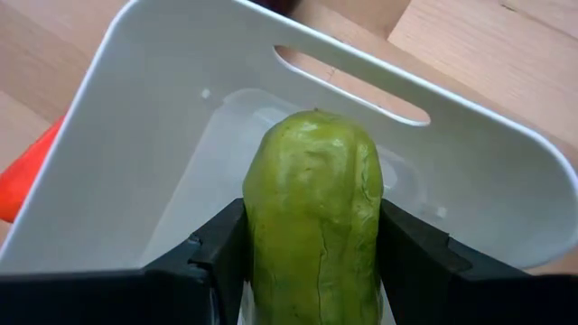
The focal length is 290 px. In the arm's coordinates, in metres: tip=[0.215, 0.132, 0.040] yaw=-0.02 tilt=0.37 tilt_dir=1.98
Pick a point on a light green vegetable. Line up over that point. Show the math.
Light green vegetable: pixel (314, 217)
Spot straight below the gripper: (317, 213)
Offset right in the picture: about 0.001 m
Offset up in the picture: about 0.005 m
Picture right, in the arm's axes = (cos(yaw), sin(yaw)) = (cos(-0.02), sin(-0.02)) = (1.000, -0.020)
Picture up, in the arm's axes = (-sin(yaw), cos(yaw)) = (0.020, 1.000)
Move = offset right * picture right + offset up * picture up = 0.001 * (1.000, -0.020) + 0.005 * (0.020, 1.000) = (0.001, 0.005) m
New position = tip + move = (0.215, 0.132) + (0.001, 0.005) = (0.216, 0.137) m
Distance to move = sqrt(0.001^2 + 0.005^2) = 0.005 m
Lined up already (within 0.02 m)? 0.005 < 0.02, so yes
